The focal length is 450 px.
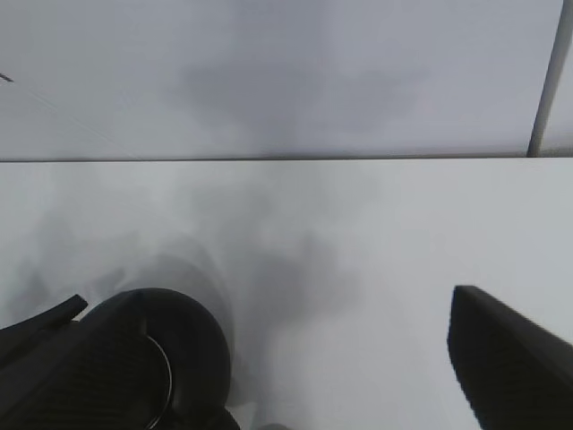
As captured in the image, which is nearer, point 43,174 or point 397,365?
point 397,365

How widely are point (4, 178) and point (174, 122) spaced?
11.27 inches

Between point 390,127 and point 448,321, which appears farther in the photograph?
point 390,127

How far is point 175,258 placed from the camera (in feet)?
1.49

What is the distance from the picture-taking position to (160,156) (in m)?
0.50

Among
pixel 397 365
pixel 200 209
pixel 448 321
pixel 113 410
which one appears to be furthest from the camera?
pixel 200 209

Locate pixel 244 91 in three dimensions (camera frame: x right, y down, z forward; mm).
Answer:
(-35, -91, 380)

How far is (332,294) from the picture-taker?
0.39m

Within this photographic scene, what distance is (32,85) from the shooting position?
0.40 meters

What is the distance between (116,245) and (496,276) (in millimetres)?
368

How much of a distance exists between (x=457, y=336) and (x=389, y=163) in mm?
336

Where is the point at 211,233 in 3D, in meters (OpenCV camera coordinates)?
(-0.076, 0.034, 0.452)

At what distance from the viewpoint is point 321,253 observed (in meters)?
0.41

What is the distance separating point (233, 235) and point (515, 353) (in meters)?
0.37

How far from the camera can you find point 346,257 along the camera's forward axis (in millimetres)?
399

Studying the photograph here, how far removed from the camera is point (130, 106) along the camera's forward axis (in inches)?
16.38

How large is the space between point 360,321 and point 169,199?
239 millimetres

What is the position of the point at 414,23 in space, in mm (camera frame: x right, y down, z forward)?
(85, -117, 300)

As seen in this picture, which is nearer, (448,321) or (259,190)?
(448,321)

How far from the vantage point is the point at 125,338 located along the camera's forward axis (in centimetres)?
9.3

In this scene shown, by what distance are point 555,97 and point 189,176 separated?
13.55 inches

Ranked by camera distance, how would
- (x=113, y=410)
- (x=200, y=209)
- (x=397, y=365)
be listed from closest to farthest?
(x=113, y=410)
(x=397, y=365)
(x=200, y=209)

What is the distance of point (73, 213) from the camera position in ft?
1.69
